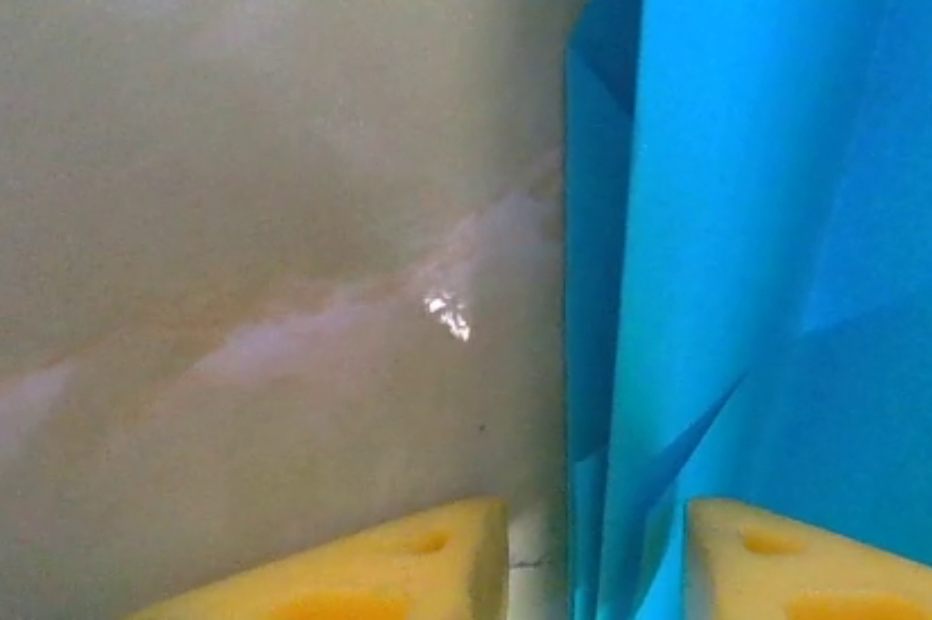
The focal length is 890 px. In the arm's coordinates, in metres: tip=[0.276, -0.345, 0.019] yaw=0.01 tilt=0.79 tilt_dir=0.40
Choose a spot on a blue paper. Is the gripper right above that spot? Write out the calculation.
Blue paper: at (887, 145)
Spot straight below the gripper: (573, 473)
Offset right in the image ~ 0.043 m
Offset up in the image ~ 0.034 m
Image right, in the arm's axes = (cos(yaw), sin(yaw)) = (cos(0.01), sin(0.01)) = (1.000, 0.010)
Image up, in the arm's axes = (-sin(yaw), cos(yaw)) = (-0.010, 1.000)
Move = offset right * image right + offset up * image up = 0.043 * (1.000, 0.010) + 0.034 * (-0.010, 1.000) = (0.043, 0.034) m
Target = tip + move = (0.276, -0.345) + (0.043, 0.034) = (0.319, -0.311) m
Distance to move = sqrt(0.043**2 + 0.034**2) = 0.055 m
Lined up (within 0.02 m)? 0.055 >= 0.02, so no
